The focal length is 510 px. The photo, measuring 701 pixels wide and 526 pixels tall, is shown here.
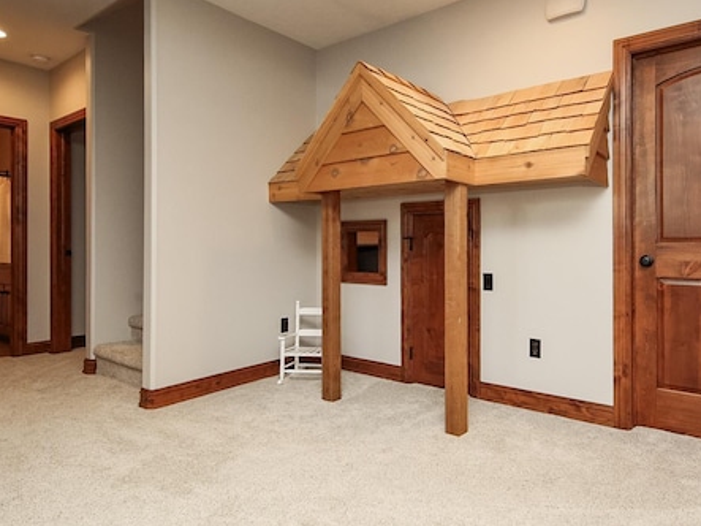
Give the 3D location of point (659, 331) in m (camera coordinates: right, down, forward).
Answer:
(1.88, 0.42, 2.96)

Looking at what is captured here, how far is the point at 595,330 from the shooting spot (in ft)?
10.2

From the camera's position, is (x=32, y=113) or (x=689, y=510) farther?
(x=32, y=113)

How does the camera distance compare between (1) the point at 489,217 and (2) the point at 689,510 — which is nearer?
(2) the point at 689,510

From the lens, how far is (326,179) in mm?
3467

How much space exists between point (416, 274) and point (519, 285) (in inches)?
35.8

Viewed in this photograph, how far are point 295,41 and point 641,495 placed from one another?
4291 mm

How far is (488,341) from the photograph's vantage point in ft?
12.0

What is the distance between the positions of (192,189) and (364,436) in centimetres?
218

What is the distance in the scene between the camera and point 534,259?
3.39 metres

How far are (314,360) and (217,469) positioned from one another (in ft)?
6.99

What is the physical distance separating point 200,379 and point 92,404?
0.72m

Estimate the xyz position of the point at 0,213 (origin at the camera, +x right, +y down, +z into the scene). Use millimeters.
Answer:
(-4940, -722, 7664)

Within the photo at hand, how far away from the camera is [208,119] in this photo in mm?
3954

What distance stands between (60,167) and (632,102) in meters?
5.48

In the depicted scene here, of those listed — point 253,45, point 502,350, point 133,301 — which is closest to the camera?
point 502,350

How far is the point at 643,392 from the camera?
3.01 m

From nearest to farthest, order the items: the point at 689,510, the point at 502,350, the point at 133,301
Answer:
the point at 689,510 → the point at 502,350 → the point at 133,301

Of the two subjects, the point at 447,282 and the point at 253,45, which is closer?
the point at 447,282

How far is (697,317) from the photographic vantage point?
9.26ft

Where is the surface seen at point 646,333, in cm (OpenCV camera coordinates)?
(182, 43, 299)

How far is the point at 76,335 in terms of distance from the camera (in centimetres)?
590

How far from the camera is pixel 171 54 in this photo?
146 inches
